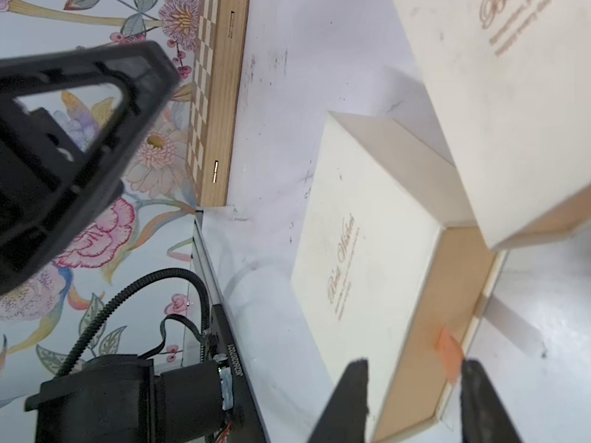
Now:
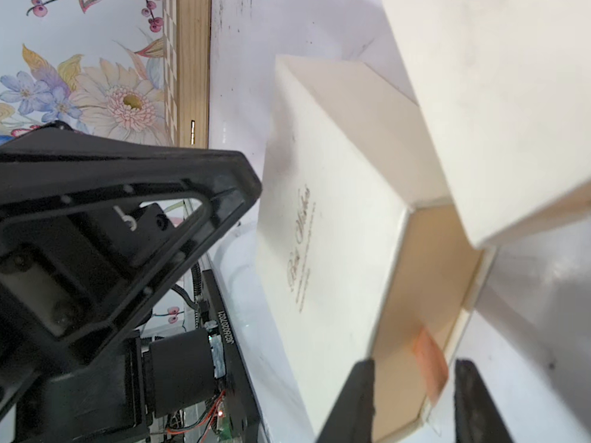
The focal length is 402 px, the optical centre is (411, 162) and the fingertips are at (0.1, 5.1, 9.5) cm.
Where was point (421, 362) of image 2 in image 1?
[443, 357]
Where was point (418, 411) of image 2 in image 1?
[434, 408]
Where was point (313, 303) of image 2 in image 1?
[353, 310]
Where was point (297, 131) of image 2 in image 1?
[344, 172]
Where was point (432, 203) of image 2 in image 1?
[460, 223]
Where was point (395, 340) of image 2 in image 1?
[422, 337]
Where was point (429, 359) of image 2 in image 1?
[451, 354]
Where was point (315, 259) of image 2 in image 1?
[356, 273]
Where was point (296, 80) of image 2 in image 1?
[344, 130]
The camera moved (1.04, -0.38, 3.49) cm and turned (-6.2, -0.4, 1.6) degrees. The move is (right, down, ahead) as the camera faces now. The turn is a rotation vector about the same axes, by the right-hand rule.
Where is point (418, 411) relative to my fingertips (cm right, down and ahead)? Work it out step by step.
In image 1: (434, 408)
Lens distortion: small
With the camera's turn undone = (434, 408) rotated by (6.2, 0.4, -1.6) degrees = (441, 351)
Disparity in y = 351 - 411 = -60 px
Pixels from centre = 351 - 162 = 189 px
Depth = (focal length · move down - pixels from centre · move ahead) / disparity = (402 · (-0.38) - 189 · 3.49) / (-60) = (-152.76 - 659.61) / (-60) = -812.37 / (-60) = 13.5 cm
Right of the camera ≈ 0.3 cm
Down from the camera ≈ 7.8 cm
From the fingertips = (right, down, depth) - fingertips = (0.3, 7.8, 13.5) - (0.1, 5.1, 9.5) = (0.2, 2.7, 4.0) cm
Between the fingers? no
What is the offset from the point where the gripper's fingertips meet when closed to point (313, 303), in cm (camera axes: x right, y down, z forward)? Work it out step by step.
In image 1: (353, 310)
Lens distortion: small
With the camera's turn undone = (353, 310) rotated by (6.2, 0.4, -1.6) degrees = (361, 264)
Disparity in x = 361 - 313 = 48 px
Pixels from centre = 361 - 411 = -50 px
Depth = (focal length · move right - pixels from centre · move ahead) / disparity = (402 · 1.04 - (-50) · 3.49) / 48 = (418.08 - (-174.5)) / 48 = 592.58 / 48 = 12.3 cm
Right of the camera ≈ -3.0 cm
Down from the camera ≈ 4.1 cm
From the fingertips = (right, down, depth) - fingertips = (-3.0, 4.1, 12.3) - (0.1, 5.1, 9.5) = (-3.1, -1.0, 2.8) cm
Between the fingers? no
